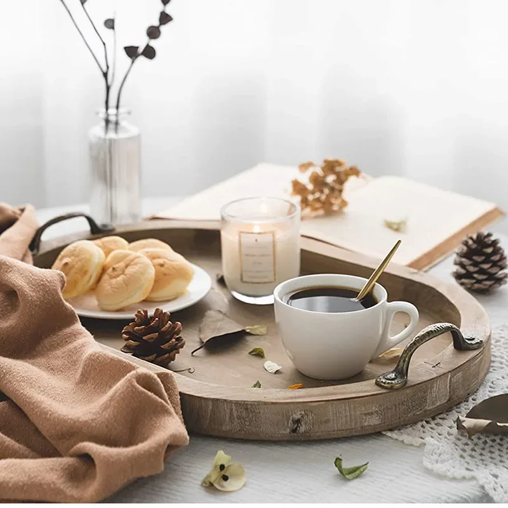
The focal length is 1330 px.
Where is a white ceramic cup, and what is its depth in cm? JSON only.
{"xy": [337, 329], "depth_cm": 105.8}
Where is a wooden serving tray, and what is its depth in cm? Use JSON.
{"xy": [317, 401], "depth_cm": 100.1}
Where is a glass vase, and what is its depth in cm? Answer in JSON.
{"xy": [115, 169], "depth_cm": 140.5}
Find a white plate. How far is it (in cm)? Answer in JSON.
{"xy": [128, 312], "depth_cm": 119.2}
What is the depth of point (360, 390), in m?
1.017
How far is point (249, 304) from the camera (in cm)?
125.5
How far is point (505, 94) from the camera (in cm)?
186.3
